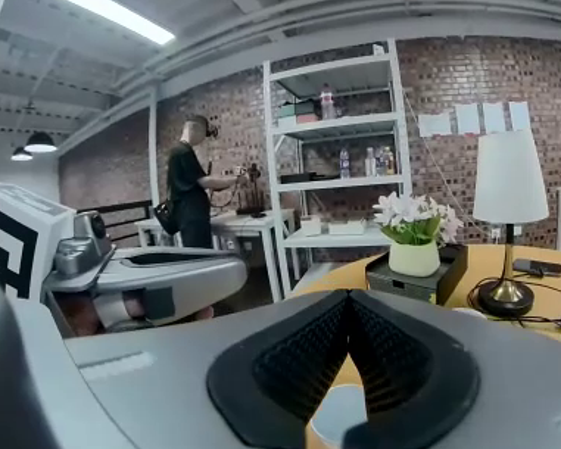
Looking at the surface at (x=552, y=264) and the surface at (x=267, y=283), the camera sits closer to the surface at (x=552, y=264).
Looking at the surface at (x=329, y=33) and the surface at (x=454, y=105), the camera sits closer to the surface at (x=454, y=105).
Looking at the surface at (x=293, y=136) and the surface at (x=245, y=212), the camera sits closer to the surface at (x=293, y=136).
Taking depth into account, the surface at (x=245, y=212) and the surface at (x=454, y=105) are 2.26 meters apart.
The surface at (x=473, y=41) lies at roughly 1.07 meters from the camera.
